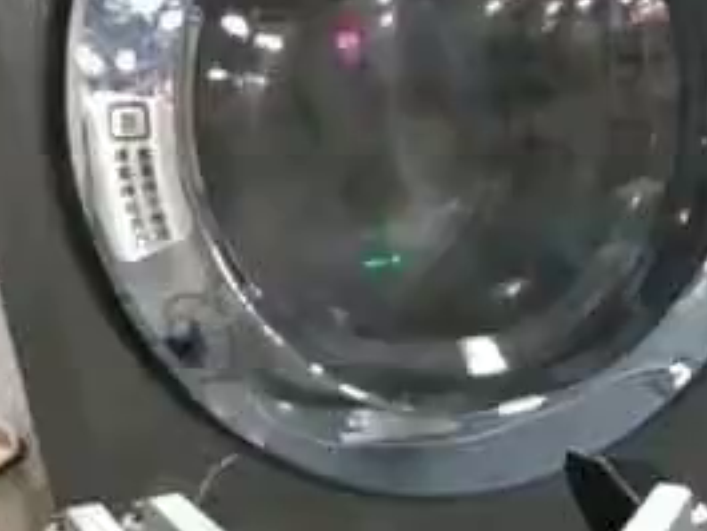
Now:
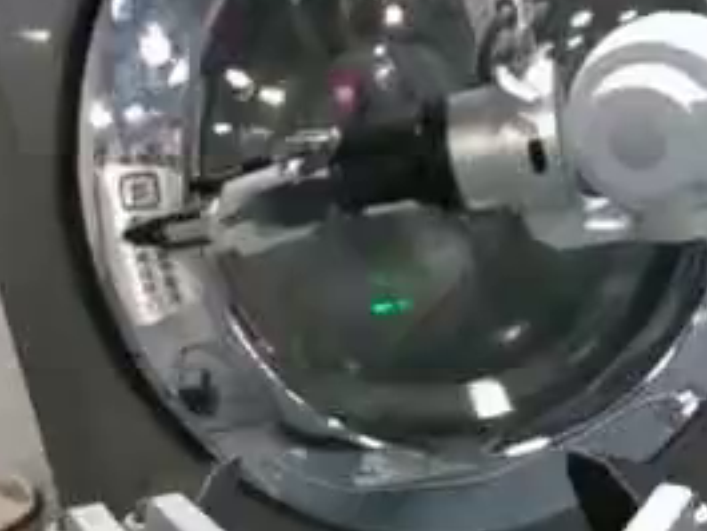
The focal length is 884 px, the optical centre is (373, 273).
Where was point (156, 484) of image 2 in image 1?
[135, 427]
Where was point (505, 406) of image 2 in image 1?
[500, 365]
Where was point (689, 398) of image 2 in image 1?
[682, 369]
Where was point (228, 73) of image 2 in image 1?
[223, 15]
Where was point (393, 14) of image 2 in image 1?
out of view
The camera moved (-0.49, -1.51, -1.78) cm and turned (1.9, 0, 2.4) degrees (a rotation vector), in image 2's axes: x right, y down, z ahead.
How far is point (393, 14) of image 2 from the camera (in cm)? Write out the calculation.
Same point in image 1: out of view, so can't triangulate
Depth by eye ≈ 66.6 cm
